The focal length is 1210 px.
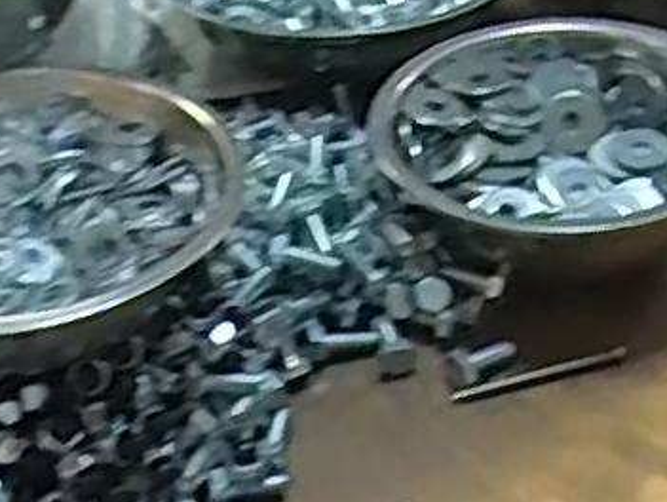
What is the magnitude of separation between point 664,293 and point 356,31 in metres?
0.233

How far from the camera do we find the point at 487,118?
0.592 m

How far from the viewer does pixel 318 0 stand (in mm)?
694

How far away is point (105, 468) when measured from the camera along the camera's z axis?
1.513ft

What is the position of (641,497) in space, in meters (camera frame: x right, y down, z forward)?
(0.123, 0.098, 0.485)

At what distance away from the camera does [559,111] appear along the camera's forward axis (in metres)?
0.594

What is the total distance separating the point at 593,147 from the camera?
0.582 metres

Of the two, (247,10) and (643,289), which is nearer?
(643,289)

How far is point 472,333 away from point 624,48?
17.9 cm

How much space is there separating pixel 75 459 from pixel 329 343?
131 mm

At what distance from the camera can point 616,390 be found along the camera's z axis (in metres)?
0.526

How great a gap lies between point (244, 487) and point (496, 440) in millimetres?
108

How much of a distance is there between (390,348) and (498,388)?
0.050 metres

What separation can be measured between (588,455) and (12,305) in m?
0.240

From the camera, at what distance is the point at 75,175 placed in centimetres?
51.9

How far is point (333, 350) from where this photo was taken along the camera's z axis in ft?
1.763

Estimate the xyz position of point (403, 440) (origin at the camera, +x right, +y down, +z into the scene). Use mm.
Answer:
(29, 79, 508)

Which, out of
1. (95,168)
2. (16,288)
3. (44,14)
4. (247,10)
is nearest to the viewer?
(16,288)

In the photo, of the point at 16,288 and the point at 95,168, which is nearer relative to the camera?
the point at 16,288

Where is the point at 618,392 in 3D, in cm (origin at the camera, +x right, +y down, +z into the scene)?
(12.3, 6.1, 52.6)

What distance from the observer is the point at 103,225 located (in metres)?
0.501

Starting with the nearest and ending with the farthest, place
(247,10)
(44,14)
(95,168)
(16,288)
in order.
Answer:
(16,288)
(95,168)
(44,14)
(247,10)

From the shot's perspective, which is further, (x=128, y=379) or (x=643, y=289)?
(x=643, y=289)
